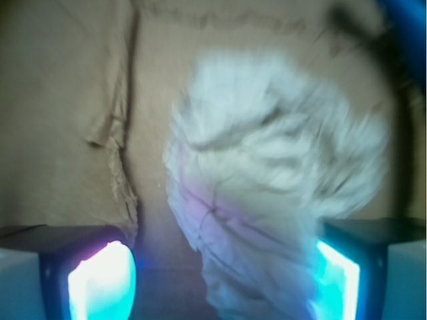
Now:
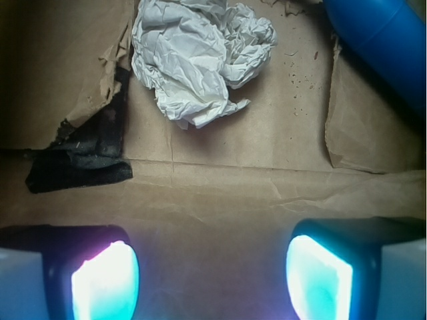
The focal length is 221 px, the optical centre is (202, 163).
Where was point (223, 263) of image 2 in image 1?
out of view
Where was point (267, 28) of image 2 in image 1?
moved
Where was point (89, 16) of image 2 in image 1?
[47, 47]
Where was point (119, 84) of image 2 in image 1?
moved
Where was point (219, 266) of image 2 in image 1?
out of view
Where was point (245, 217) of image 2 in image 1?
out of view
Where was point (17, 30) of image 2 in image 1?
out of view
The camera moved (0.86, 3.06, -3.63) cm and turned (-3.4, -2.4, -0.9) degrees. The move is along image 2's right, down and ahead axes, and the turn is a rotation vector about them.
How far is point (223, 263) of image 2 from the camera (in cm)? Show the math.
In image 1: out of view, so can't triangulate
Depth ≈ 10.5 cm
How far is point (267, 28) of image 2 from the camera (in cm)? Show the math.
In image 1: it moved, so can't triangulate
Depth ≈ 8.5 cm
